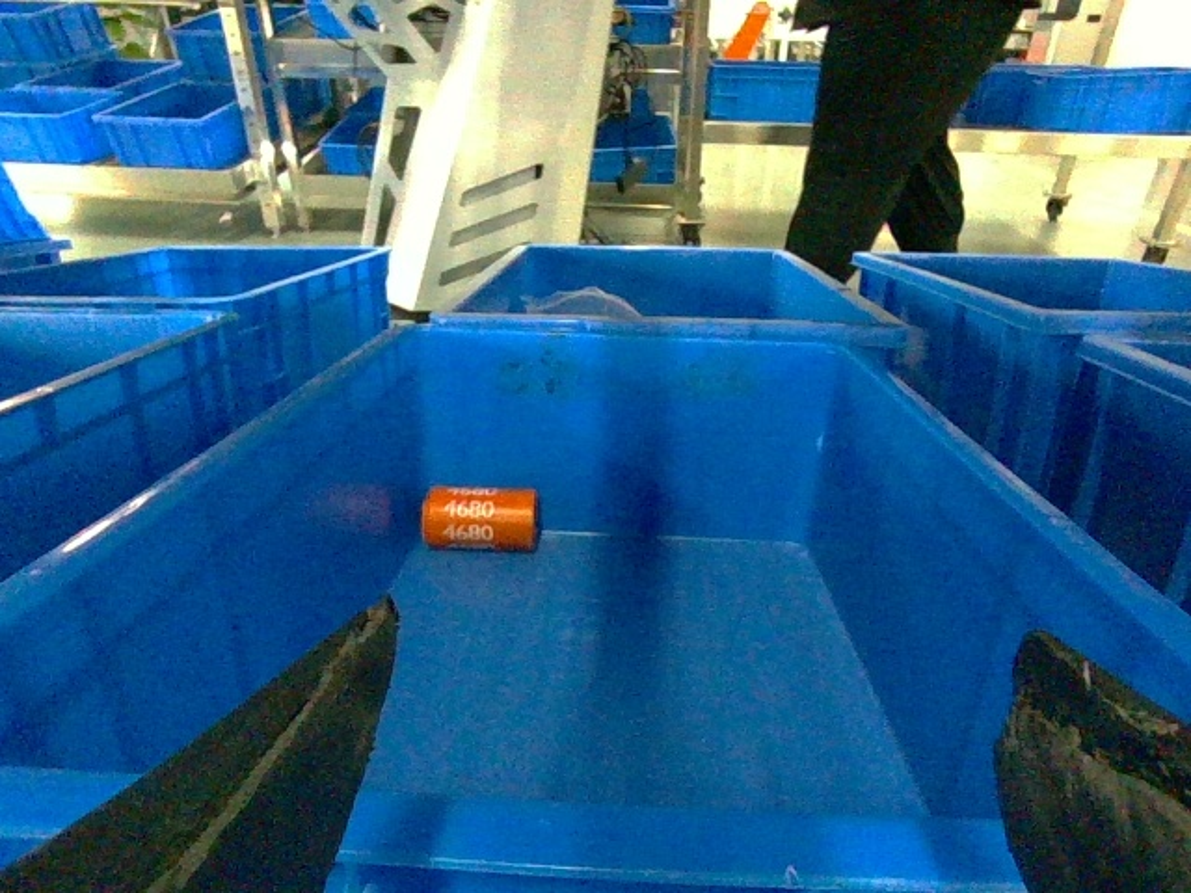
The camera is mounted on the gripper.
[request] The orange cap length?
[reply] 7.9 cm.
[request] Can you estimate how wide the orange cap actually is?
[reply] 4.2 cm.
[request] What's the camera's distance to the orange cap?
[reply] 52.0 cm.
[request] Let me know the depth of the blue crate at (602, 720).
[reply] 39.0 cm.
